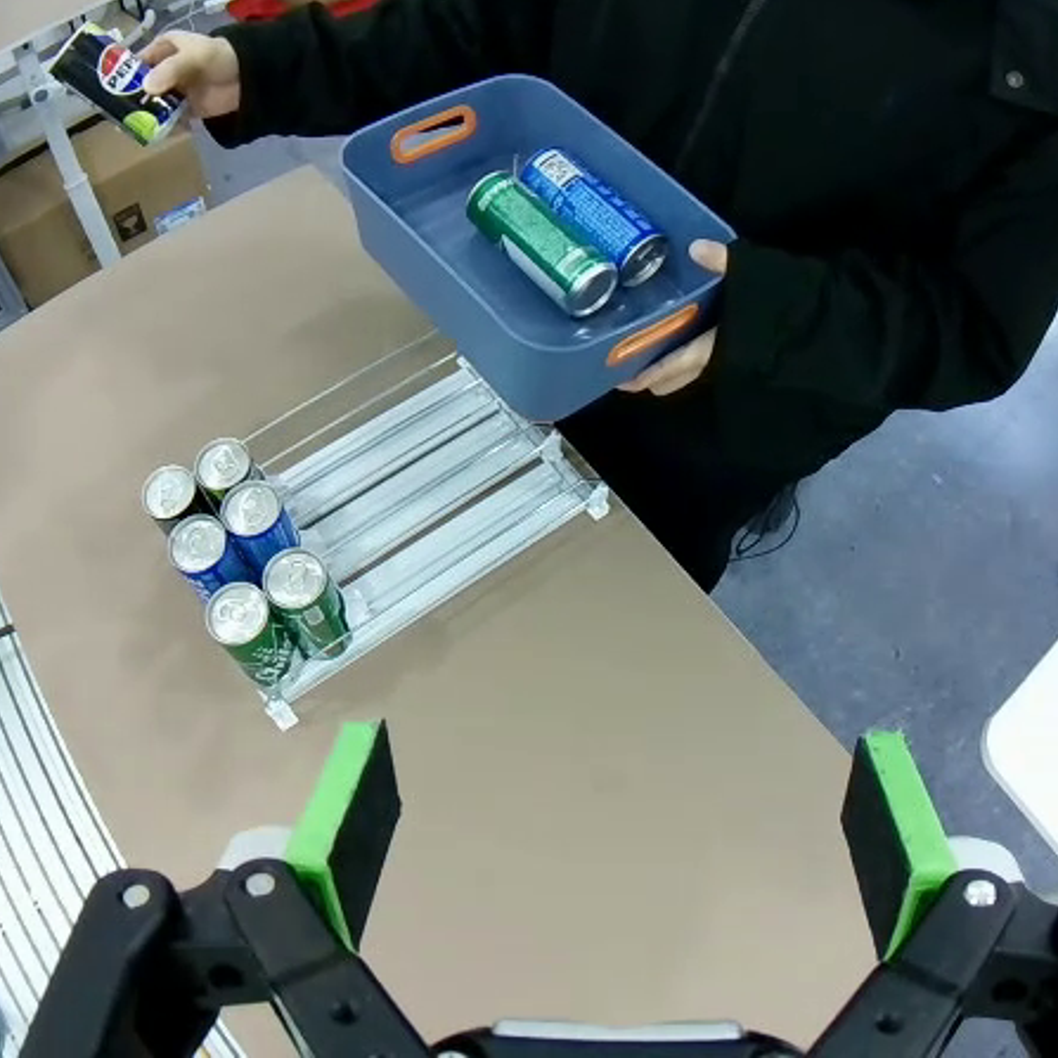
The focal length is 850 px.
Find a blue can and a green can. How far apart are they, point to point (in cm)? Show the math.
Blue can: pixel (552, 176), depth ~ 64.3 cm
Green can: pixel (573, 275), depth ~ 60.1 cm
Offset in the image plane ~ 9.9 cm
Depth offset = 64.3 - 60.1 = 4.2 cm
Straight-line distance = sqrt(offset in the image plane**2 + depth offset**2) = sqrt(9.9**2 + 4.2**2) = 10.8 cm
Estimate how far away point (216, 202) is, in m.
2.185
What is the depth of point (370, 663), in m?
0.749
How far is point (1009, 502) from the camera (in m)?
1.994
